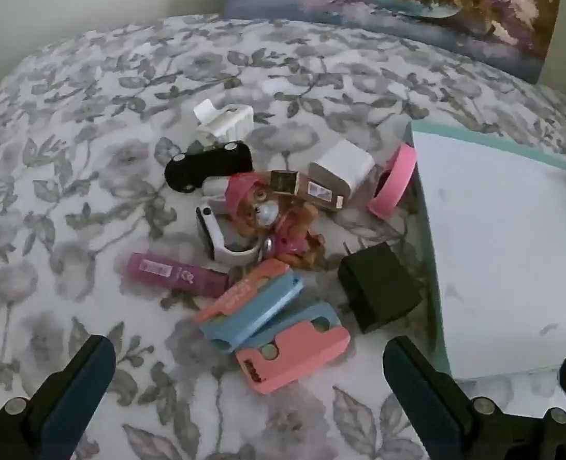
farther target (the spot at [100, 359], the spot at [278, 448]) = the spot at [278, 448]
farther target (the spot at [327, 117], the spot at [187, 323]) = the spot at [327, 117]
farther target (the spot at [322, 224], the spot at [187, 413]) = the spot at [322, 224]
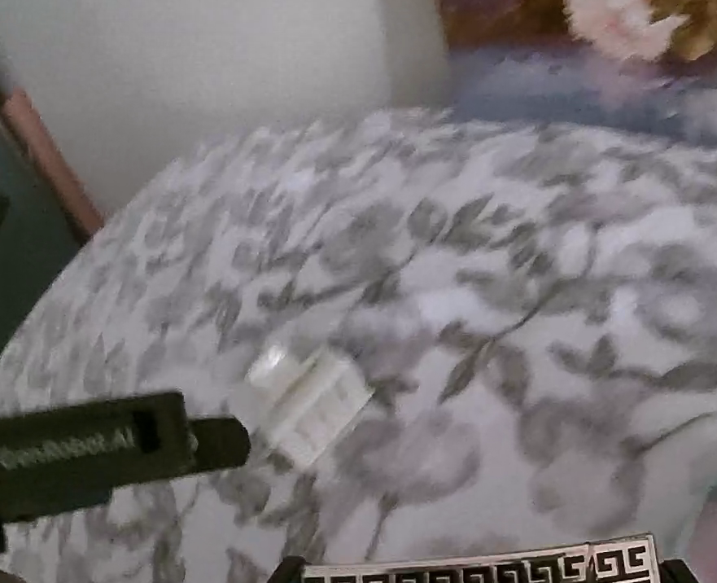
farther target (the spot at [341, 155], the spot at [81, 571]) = the spot at [341, 155]
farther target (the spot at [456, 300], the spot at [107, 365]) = the spot at [107, 365]
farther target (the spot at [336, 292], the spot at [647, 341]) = the spot at [336, 292]
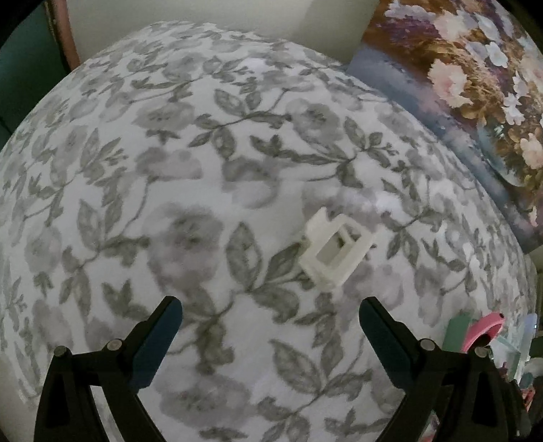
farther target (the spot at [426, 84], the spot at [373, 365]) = the spot at [426, 84]
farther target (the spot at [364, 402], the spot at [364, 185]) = the spot at [364, 185]
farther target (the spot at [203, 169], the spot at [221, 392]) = the spot at [203, 169]
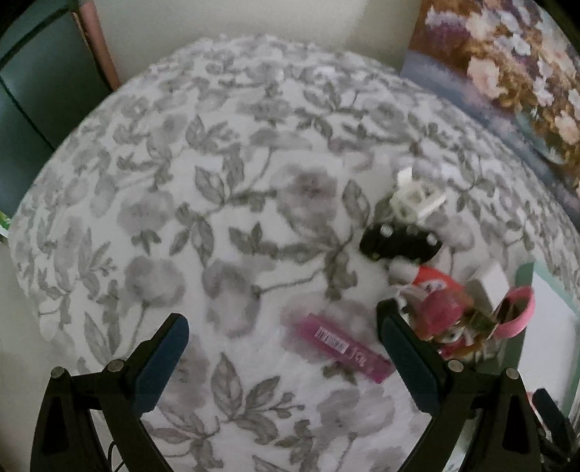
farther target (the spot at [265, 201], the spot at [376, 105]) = the spot at [376, 105]
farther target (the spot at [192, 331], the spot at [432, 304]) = the spot at [192, 331]
